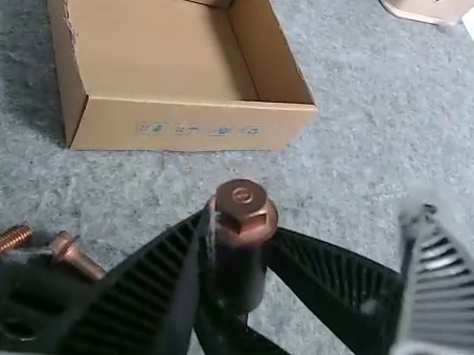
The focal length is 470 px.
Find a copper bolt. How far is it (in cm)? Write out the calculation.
Position in the image: (64, 246)
Edge pixels: (50, 243), (99, 265)
Span in the image = sqrt((99 - 50)^2 + (265 - 243)^2) = 54 px
Actual span: about 2.5 cm
Distance = focal length * actual span / span in the image = 470 * 2.5 / 54 = 21.8 cm
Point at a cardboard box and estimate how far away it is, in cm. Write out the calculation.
Position in the image: (175, 60)
Edge pixels: (52, 30), (280, 30)
Span in the image = 280 - 52 = 228 px
Actual span: about 15.9 cm
Distance = focal length * actual span / span in the image = 470 * 15.9 / 228 = 32.8 cm
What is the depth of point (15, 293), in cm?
20.7
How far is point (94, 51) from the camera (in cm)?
31.4
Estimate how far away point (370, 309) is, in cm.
13.5
